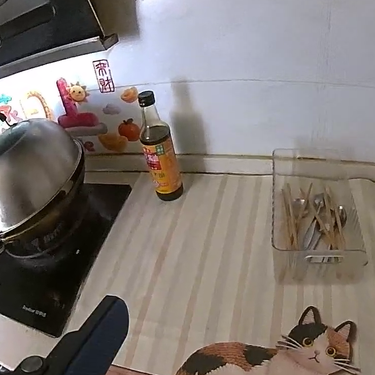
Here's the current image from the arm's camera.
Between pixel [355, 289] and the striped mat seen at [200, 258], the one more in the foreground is pixel [355, 289].
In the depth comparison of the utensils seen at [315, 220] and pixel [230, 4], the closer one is pixel [230, 4].
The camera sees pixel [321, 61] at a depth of 0.489 metres.
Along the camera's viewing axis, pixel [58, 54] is 0.525 metres out.
